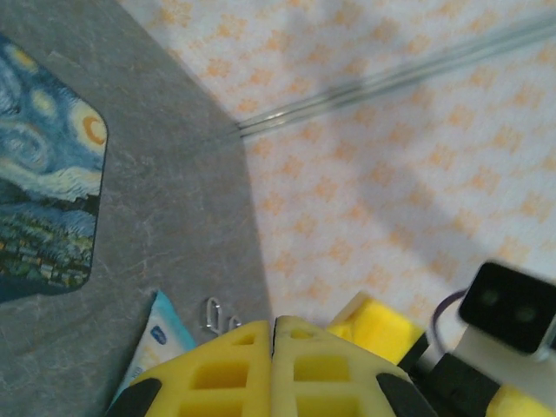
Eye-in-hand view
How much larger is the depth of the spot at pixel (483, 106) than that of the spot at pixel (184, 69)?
Around 4.1 inches deeper.
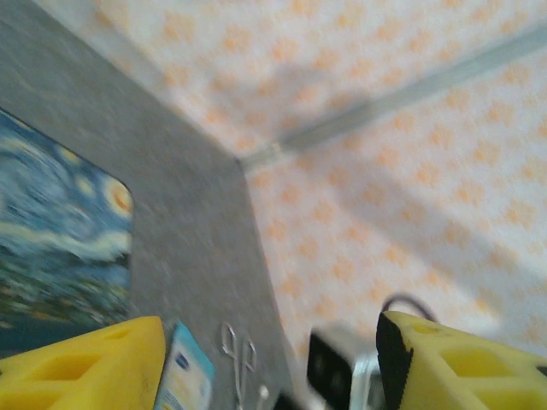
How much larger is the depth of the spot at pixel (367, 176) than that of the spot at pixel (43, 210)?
Around 22.7 inches deeper.
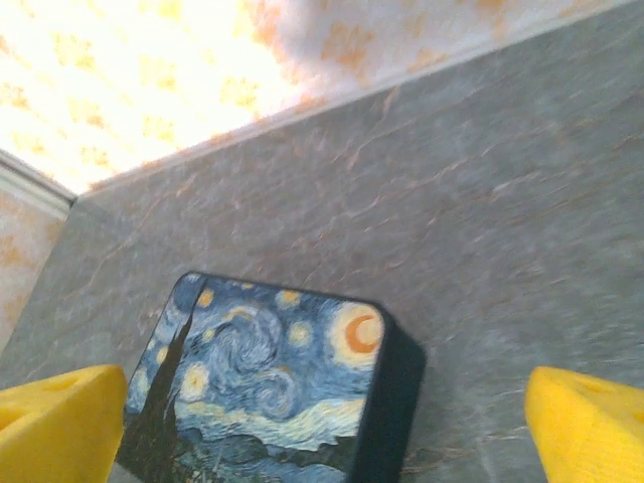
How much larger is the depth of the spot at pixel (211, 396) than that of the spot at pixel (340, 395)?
Around 1.4 inches deeper.
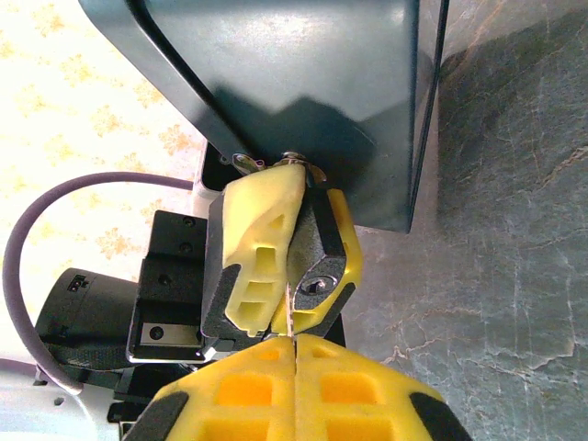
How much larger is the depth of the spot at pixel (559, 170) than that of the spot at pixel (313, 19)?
Around 2.5 inches deeper.
